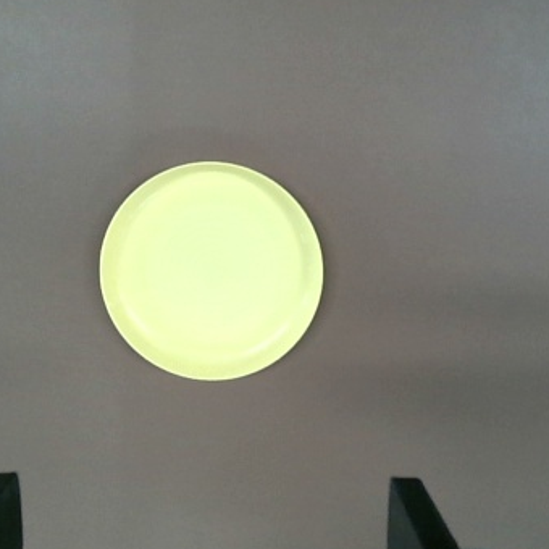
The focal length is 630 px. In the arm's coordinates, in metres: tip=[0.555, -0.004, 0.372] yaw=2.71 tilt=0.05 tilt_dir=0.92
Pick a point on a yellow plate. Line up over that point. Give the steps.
Yellow plate: at (210, 272)
Going straight down, the gripper lands at: (240, 264)
Offset right in the picture ≈ -0.025 m
Offset up in the picture ≈ -0.007 m
Picture right, in the arm's axes = (cos(yaw), sin(yaw)) = (cos(2.71), sin(2.71)) = (-0.908, 0.418)
Picture up, in the arm's axes = (-sin(yaw), cos(yaw)) = (-0.418, -0.908)
Move = offset right × picture right + offset up × picture up = -0.025 × (-0.908, 0.418) + (-0.007) × (-0.418, -0.908) = (0.026, -0.004) m
Goal = tip + move = (0.555, -0.004) + (0.026, -0.004) = (0.581, -0.008) m
Distance to move = √(0.026² + (-0.004)²) = 0.026 m
Lined up already (within 0.02 m)? 0.026 ≥ 0.02, so no
